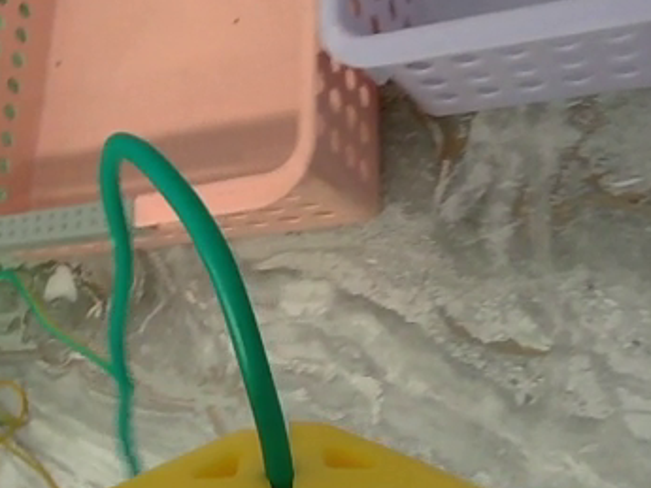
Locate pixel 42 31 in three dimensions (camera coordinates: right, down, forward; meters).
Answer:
(-0.156, -0.117, 0.387)

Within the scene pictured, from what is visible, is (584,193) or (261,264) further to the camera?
(261,264)

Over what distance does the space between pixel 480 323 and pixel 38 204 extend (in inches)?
9.08

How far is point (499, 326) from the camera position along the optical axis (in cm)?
26.5

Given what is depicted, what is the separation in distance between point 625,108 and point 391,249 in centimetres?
9.7

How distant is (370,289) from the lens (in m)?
0.288

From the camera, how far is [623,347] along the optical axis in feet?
0.812

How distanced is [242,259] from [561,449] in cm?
14.2

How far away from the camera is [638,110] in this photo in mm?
261

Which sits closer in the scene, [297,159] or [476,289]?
[297,159]

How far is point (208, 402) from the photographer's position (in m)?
0.307

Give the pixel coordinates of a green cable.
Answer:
(214, 260)

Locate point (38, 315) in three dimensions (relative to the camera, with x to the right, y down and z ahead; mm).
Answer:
(-141, 35, 355)

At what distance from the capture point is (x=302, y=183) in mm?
220

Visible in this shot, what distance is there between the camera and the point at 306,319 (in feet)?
0.972

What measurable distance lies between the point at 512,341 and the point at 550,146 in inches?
2.83

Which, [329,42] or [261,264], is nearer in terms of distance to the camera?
[329,42]

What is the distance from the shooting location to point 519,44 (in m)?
0.198
